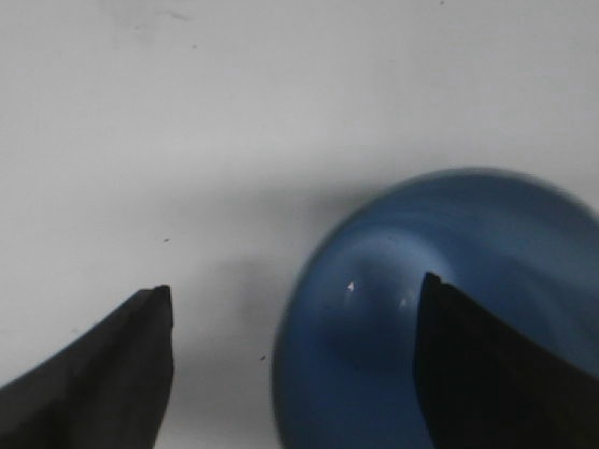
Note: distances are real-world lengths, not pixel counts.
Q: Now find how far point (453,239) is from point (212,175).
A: 85 mm
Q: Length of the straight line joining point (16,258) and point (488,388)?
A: 149 mm
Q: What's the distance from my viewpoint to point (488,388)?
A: 94 mm
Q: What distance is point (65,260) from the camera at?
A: 175 mm
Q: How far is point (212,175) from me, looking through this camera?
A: 179 mm
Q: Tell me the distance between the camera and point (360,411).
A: 181 mm
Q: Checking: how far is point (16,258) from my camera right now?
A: 173 mm
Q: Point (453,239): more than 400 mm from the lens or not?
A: no
